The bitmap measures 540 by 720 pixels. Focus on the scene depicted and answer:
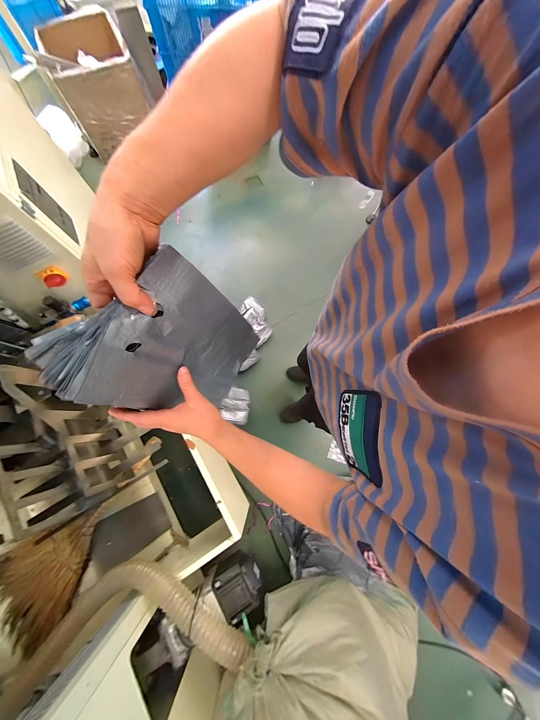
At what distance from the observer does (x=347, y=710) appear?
54.8 cm

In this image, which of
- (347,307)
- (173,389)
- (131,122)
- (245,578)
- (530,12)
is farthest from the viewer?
(131,122)

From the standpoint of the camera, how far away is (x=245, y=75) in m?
0.184

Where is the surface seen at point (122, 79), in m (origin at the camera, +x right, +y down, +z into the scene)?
(-0.804, -1.532, 1.267)

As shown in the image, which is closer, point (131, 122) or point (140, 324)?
point (140, 324)

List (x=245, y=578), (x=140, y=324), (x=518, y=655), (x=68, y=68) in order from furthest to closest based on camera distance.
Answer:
(x=68, y=68) > (x=245, y=578) > (x=140, y=324) > (x=518, y=655)

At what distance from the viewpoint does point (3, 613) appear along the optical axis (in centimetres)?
76.0

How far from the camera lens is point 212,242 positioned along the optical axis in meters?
1.557

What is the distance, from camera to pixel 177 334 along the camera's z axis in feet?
0.996

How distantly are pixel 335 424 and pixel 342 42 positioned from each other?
347 mm

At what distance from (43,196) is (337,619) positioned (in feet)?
5.139

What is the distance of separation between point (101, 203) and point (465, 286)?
289mm

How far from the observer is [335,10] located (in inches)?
5.86

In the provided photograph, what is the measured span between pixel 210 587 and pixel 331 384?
2.591 ft

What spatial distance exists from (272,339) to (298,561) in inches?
42.07

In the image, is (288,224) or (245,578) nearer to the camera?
(245,578)

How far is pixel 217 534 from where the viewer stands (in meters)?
1.026

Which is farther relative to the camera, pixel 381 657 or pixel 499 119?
pixel 381 657

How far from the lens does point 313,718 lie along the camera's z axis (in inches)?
21.21

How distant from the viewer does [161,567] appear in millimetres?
708

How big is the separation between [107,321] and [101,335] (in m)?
0.016

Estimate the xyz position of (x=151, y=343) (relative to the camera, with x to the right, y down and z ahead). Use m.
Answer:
(-0.139, -0.019, 0.271)

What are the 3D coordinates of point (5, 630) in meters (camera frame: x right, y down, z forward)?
(-0.845, 0.863, 0.738)
